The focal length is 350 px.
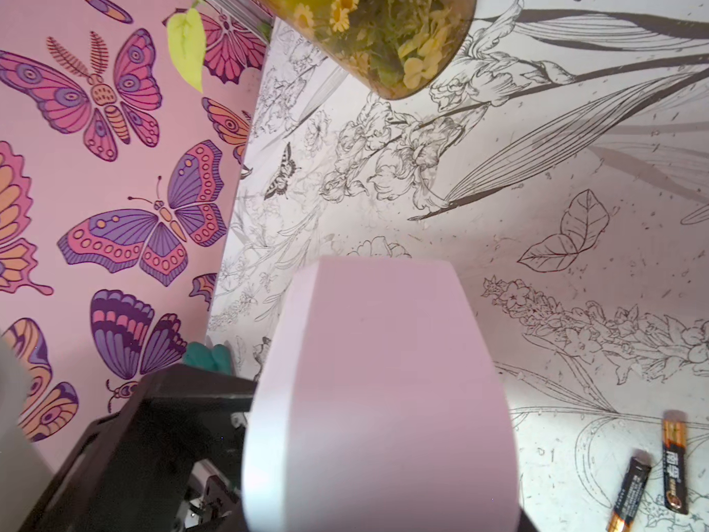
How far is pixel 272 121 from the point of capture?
0.587 m

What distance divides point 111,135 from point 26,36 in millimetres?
136

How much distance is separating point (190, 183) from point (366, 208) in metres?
0.422

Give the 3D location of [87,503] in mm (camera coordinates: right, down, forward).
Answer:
(-88, 74, 119)

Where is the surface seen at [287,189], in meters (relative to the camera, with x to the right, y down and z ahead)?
(-0.096, -0.103, 0.515)

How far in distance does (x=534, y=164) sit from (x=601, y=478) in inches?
8.20

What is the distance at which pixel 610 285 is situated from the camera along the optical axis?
0.708ft

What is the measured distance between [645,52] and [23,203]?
0.719m

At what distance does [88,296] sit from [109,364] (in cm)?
11.0

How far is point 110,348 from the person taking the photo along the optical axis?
0.591m

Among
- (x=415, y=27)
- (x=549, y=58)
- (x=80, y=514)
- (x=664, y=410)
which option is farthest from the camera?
(x=415, y=27)

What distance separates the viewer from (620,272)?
0.700 ft

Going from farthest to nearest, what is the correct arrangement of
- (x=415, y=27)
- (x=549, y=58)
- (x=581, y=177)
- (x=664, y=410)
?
(x=415, y=27)
(x=549, y=58)
(x=581, y=177)
(x=664, y=410)

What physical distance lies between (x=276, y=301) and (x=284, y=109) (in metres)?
0.292

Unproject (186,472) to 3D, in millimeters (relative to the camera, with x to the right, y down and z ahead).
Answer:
(-78, 90, 165)

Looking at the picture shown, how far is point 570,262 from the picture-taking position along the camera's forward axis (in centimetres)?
23.5

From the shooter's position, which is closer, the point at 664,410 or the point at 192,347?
the point at 664,410

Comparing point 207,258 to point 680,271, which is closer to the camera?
point 680,271

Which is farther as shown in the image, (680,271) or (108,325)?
(108,325)

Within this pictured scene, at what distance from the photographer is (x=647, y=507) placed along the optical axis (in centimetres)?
18.4

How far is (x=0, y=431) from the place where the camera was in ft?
0.339

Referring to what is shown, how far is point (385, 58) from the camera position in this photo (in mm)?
336

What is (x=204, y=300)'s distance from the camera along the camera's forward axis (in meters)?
0.690
